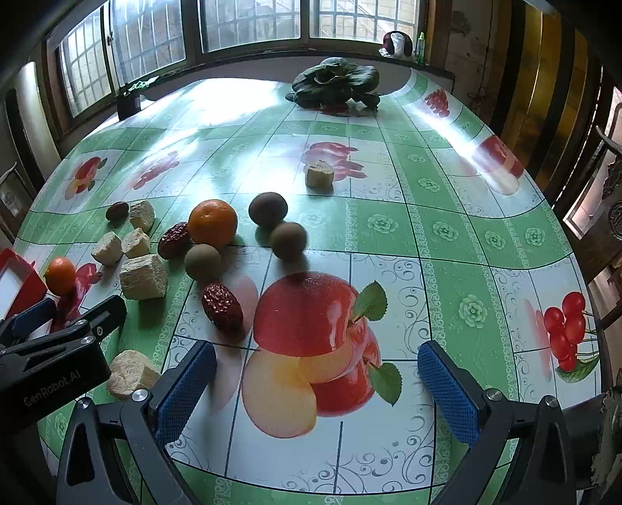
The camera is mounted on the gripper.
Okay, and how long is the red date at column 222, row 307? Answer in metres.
0.032 metres
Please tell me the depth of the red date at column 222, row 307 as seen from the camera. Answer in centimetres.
11.0 centimetres
